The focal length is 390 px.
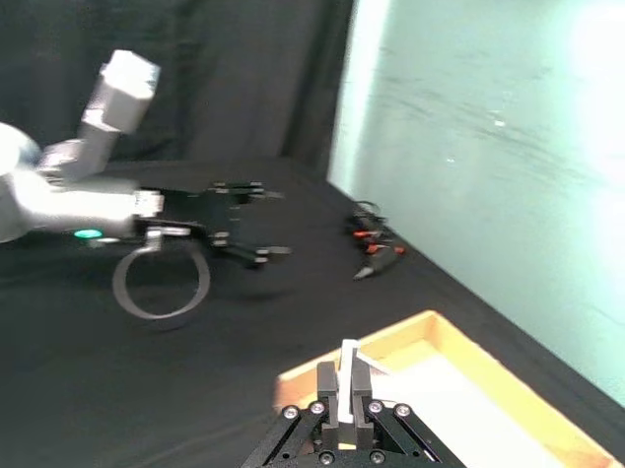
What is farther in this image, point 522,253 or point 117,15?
point 522,253

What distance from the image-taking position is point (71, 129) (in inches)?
29.61

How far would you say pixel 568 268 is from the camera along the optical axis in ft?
2.29

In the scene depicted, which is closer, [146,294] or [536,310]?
[146,294]

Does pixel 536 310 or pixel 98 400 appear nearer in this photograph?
pixel 98 400

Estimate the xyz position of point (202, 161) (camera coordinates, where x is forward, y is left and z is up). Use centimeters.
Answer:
(84.1, 23.8, 15.8)

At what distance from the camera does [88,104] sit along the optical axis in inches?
29.27

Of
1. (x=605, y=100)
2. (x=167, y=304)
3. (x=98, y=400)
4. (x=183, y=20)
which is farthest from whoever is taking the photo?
(x=183, y=20)

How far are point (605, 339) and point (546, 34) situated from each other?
0.54 metres

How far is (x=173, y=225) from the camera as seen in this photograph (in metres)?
0.36

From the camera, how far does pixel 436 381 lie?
39.7cm

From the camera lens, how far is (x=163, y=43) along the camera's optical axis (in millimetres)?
745

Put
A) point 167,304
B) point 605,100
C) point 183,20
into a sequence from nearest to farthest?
point 167,304
point 605,100
point 183,20

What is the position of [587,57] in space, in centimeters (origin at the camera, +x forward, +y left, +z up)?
(63.5, -45.2, 29.1)

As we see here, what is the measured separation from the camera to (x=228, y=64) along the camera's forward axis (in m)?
0.81

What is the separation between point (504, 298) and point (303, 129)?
61.6cm

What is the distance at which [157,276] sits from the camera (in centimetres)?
46.0

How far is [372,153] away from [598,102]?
57.4cm

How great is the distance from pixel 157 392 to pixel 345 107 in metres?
0.92

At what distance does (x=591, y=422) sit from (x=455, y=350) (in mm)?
147

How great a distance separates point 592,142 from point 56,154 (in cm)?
75.6

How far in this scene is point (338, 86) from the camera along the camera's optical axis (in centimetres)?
100.7

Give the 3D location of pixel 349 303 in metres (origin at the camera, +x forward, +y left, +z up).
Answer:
(0.484, -0.046, -0.087)
